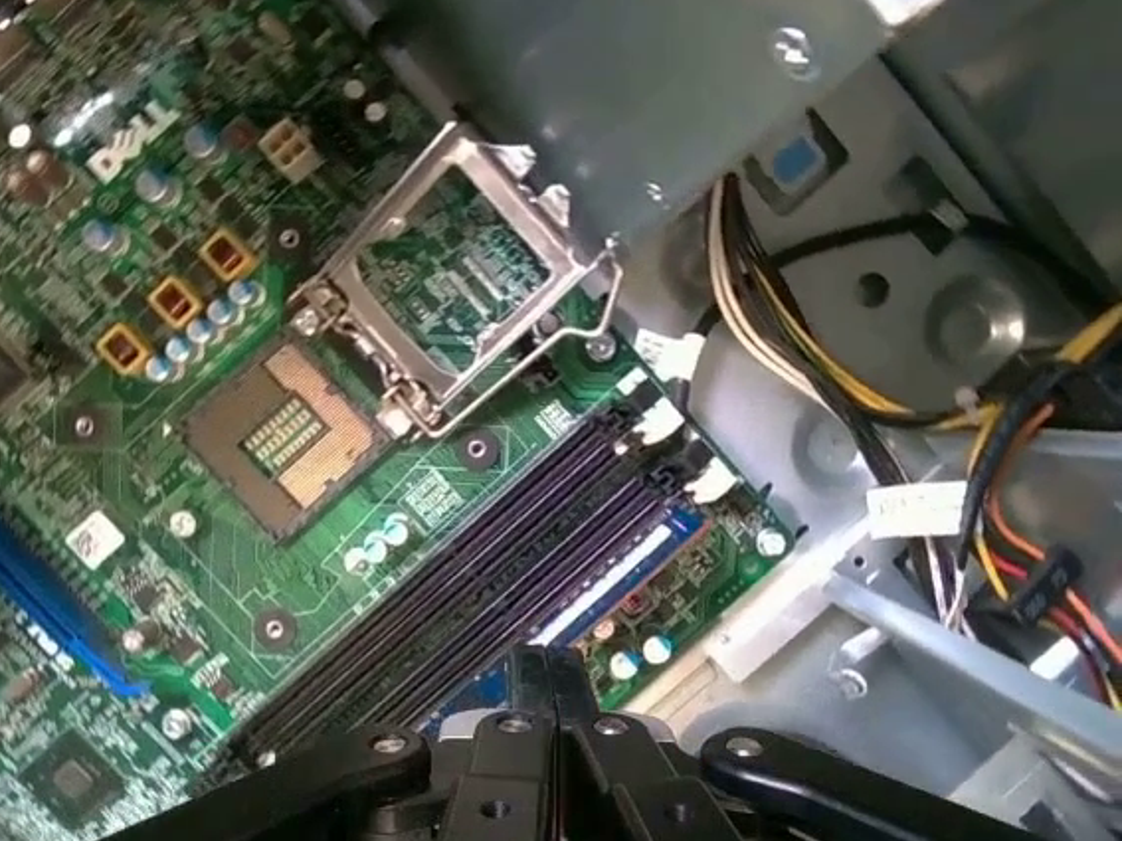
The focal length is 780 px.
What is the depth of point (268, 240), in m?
0.206
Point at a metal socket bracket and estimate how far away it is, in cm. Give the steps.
Position in the image: (424, 388)
Opposite edges: (376, 365), (565, 193)
Size in pixels = √((565 - 376)² + (365 - 193)²) = 256 px
Real size ≈ 6.4 cm
Depth = focal length × real size / size in pixels = 780 × 6.4 / 256 = 19.5 cm
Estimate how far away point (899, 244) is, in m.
0.221
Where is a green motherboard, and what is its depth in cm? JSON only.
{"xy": [78, 331], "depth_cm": 20.7}
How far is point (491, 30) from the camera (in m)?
0.152
